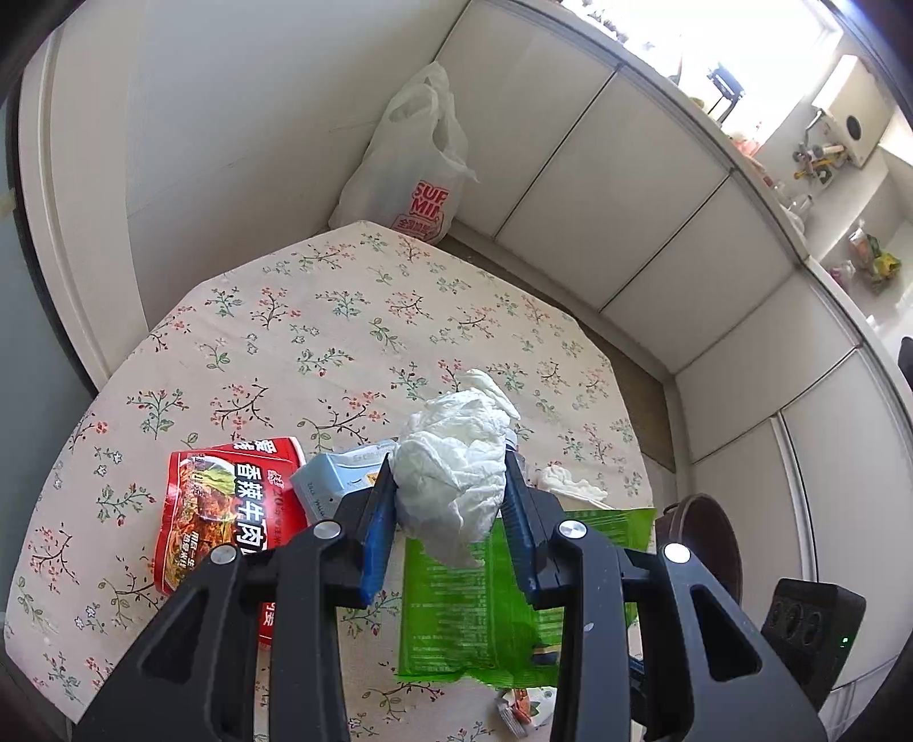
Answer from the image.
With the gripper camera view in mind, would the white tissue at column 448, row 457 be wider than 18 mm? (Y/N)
Y
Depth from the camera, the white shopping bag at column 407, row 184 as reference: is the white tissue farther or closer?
closer
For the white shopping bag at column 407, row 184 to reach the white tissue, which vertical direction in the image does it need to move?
down
